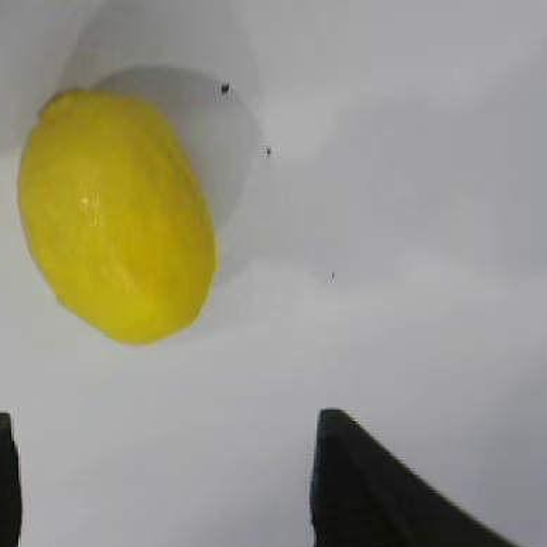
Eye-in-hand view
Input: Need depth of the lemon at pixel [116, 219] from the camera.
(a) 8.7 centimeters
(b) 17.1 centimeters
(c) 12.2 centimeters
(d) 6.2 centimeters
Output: b
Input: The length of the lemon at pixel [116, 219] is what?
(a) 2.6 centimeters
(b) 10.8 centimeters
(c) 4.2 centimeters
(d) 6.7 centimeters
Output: d
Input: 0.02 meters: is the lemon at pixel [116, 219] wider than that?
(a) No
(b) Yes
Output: b
